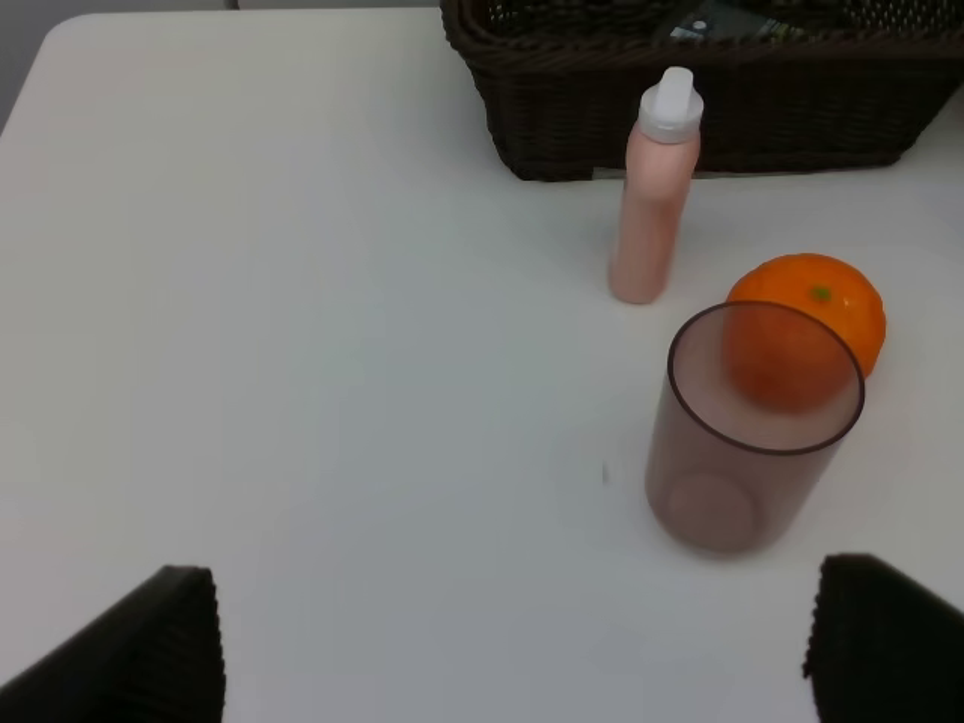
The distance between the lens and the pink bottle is forty-four centimetres.
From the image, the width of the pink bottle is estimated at three centimetres.
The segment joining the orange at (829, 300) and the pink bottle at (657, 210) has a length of nine centimetres.
